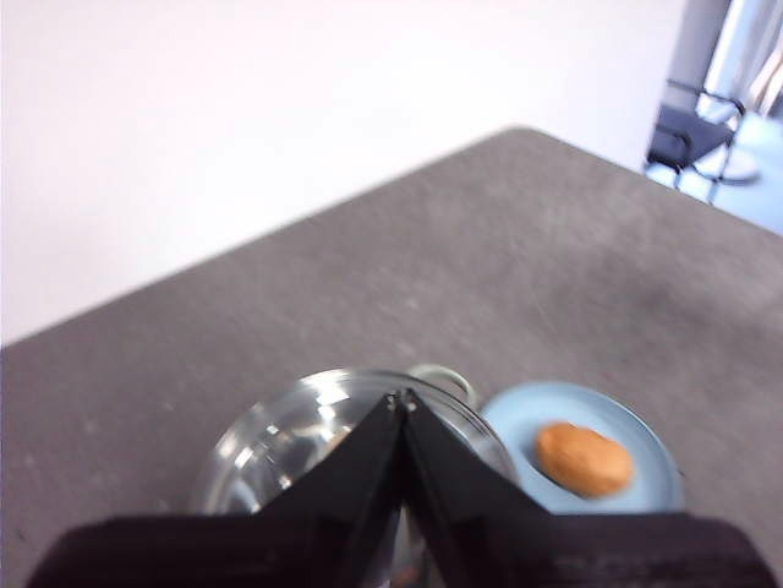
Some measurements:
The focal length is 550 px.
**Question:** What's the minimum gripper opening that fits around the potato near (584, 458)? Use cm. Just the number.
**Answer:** 6.0

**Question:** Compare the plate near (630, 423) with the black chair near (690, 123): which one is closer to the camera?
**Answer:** plate

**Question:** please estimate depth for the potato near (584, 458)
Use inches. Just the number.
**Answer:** 20.8

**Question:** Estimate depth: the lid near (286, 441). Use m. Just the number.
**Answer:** 0.479

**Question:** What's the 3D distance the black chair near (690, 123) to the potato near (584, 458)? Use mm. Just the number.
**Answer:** 1890

